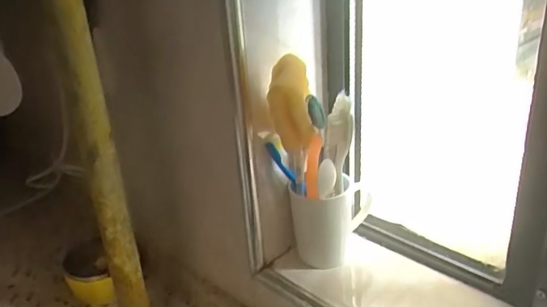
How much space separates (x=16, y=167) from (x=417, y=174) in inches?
28.30

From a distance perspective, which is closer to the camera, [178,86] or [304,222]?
[304,222]

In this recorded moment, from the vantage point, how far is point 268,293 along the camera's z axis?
0.529 meters

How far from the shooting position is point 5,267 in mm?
735

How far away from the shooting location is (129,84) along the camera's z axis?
815 millimetres

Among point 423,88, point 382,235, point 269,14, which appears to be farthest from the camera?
point 423,88

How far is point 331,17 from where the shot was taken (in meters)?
0.488

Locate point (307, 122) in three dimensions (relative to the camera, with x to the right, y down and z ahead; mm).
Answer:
(29, -27, 424)

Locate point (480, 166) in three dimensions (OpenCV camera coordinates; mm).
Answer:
(335, 22, 803)

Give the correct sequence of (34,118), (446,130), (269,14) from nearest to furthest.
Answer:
(269,14), (446,130), (34,118)

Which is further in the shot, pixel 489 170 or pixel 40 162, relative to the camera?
pixel 40 162

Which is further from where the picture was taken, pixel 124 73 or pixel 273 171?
pixel 124 73

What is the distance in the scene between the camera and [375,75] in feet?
2.130

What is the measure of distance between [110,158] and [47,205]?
0.515 meters

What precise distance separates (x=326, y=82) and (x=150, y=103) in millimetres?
418

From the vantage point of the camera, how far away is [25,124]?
2.842 feet

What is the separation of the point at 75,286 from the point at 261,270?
26.3cm

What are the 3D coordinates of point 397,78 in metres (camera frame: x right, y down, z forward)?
(0.166, -0.100, 0.664)

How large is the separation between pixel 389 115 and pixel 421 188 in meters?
0.168

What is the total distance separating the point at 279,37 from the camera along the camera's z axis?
18.59 inches

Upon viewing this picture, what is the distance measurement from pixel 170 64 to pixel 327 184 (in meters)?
0.406

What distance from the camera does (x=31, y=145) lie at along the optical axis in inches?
34.99

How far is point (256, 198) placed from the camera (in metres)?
0.519
